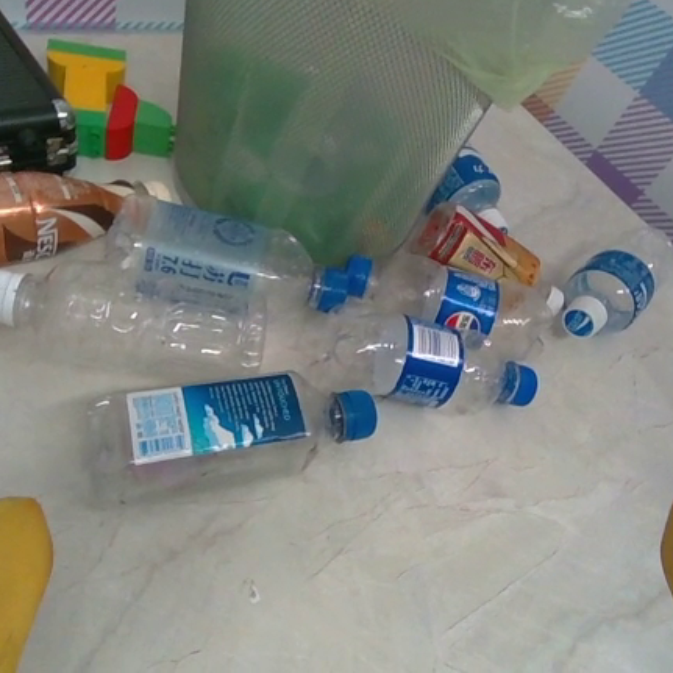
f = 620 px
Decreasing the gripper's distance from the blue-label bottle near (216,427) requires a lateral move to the left.
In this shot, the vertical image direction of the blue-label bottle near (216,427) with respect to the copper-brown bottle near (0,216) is down.
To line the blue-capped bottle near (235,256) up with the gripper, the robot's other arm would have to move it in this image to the right.
